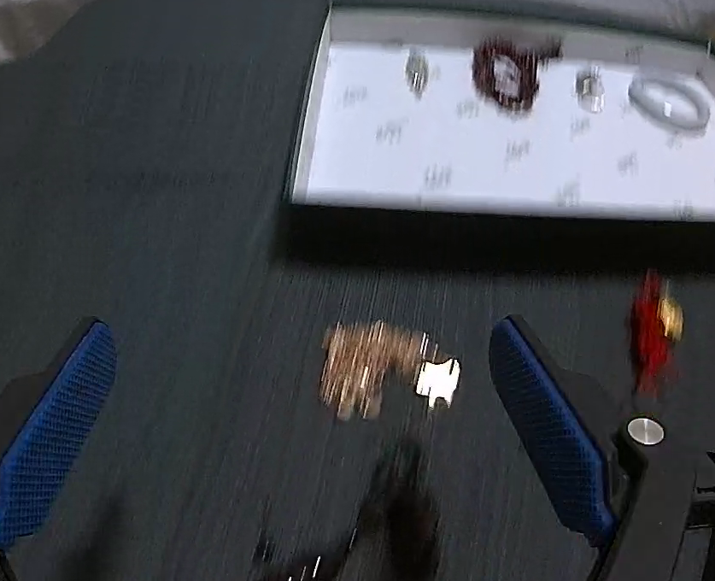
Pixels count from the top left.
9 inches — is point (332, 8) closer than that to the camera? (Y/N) N
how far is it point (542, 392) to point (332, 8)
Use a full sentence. The straight-line distance between point (542, 392) and point (332, 8) is 12.9 inches.
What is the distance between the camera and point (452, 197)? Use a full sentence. Point (452, 197) is at a depth of 10.2 inches.
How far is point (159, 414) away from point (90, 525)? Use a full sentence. The actual distance between point (159, 414) and point (90, 525) is close to 2.0 inches.
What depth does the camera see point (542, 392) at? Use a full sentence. As far as I can tell, point (542, 392) is 3.7 inches from the camera.
